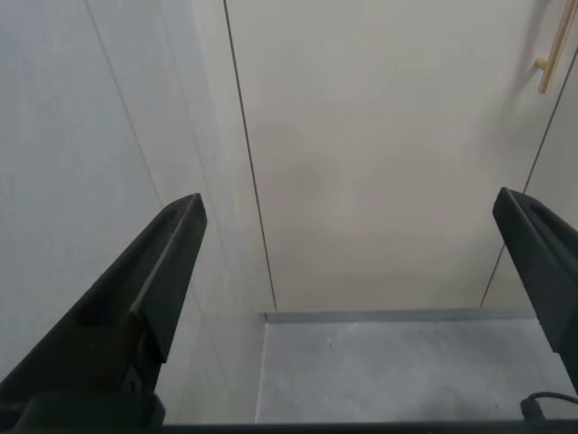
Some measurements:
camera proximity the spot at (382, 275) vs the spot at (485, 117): the spot at (485, 117)
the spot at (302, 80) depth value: 0.472 m
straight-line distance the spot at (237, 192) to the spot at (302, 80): 0.197 m
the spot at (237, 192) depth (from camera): 0.591 m
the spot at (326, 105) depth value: 0.488 m
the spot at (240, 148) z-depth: 0.541 m
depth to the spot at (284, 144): 0.524 m
